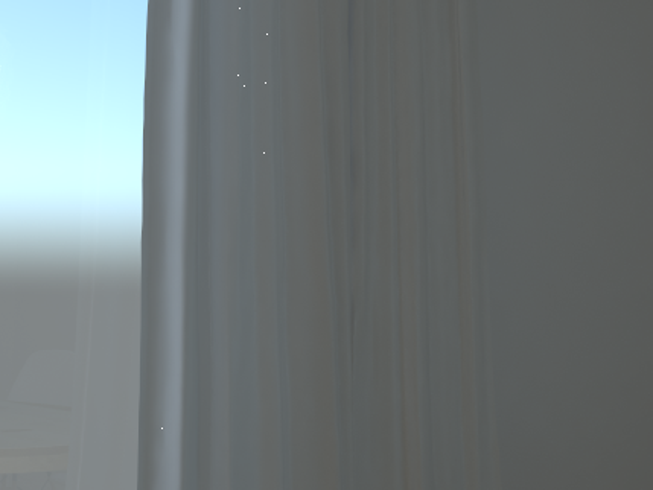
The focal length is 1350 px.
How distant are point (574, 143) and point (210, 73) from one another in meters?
0.95

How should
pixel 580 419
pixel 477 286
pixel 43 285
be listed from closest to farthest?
1. pixel 43 285
2. pixel 477 286
3. pixel 580 419

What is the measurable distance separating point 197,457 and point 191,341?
0.64 feet

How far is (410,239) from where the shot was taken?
2573mm

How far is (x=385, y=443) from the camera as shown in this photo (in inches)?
99.7

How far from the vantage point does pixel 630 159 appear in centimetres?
307

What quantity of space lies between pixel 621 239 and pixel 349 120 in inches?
33.8

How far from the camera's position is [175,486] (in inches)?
89.7

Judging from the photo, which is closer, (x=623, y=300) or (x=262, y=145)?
(x=262, y=145)

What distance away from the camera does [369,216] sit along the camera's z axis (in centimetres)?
255

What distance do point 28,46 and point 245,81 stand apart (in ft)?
1.25

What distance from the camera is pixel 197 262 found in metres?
2.33

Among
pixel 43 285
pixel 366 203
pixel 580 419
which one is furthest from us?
pixel 580 419

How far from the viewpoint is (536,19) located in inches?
115

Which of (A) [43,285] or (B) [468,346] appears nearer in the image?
(A) [43,285]

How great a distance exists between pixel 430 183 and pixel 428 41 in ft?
0.93

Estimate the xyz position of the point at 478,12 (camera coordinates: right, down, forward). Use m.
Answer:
(0.32, -0.49, 2.82)

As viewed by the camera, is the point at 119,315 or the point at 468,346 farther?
the point at 468,346

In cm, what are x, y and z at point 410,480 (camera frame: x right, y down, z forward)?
(16, 43, 254)

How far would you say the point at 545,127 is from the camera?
9.57 feet

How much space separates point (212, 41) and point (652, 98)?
1204 mm

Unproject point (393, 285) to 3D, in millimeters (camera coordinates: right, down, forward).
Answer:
(127, 75, 2557)

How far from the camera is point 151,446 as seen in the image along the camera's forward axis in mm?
2306
